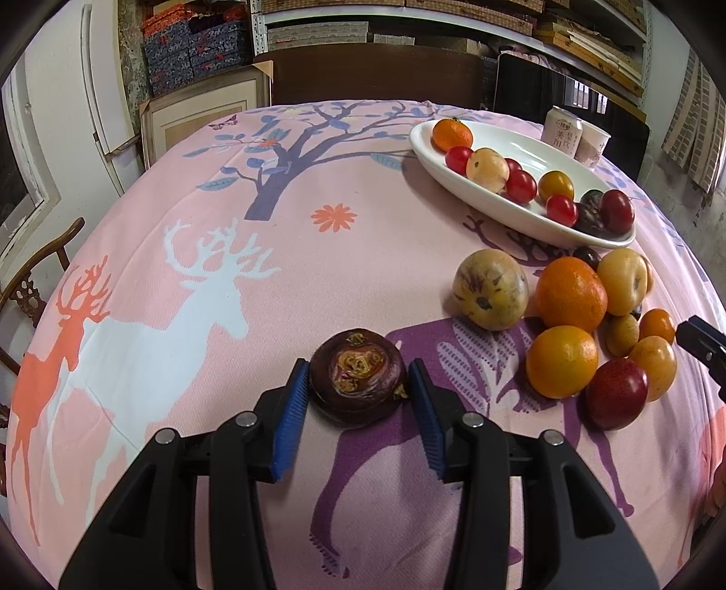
Width-wise, the dark purple fruit seen at column 356, row 369 comes in at 1.5in.
In camera coordinates, the white plate has a depth of 11.1in.
